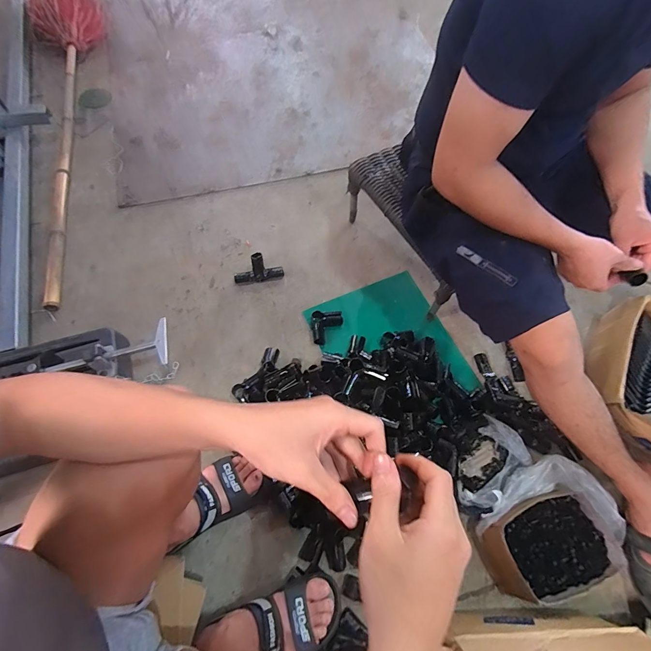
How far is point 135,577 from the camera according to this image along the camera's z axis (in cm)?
46.1

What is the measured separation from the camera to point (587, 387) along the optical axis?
1.973 feet

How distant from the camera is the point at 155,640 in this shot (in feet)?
1.560

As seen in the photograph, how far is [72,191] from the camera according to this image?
104.5cm

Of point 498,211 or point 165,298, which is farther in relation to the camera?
point 165,298

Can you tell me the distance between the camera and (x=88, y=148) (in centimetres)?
111.6

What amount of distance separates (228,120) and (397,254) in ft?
2.474

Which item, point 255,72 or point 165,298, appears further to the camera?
point 255,72

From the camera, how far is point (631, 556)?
27.67 inches

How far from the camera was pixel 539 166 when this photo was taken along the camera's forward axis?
65.8 centimetres

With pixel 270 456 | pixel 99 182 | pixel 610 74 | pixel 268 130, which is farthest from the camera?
pixel 268 130

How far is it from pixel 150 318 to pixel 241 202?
429 millimetres

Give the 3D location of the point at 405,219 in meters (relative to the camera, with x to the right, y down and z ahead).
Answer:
(0.174, -0.232, 0.786)

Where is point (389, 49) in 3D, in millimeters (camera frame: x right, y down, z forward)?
(248, -1068, 1386)

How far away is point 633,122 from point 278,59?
120.1 centimetres

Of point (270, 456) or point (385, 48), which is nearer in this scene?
point (270, 456)

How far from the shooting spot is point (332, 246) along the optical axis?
1.017m

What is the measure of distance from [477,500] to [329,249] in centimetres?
70.1

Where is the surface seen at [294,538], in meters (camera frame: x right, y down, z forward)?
(-0.062, 0.421, 0.711)

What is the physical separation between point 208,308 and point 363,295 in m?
0.405

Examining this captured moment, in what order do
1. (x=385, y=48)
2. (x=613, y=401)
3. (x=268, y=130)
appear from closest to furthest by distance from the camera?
1. (x=613, y=401)
2. (x=268, y=130)
3. (x=385, y=48)

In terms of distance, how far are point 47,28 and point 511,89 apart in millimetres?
1575

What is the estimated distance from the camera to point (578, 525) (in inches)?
27.25
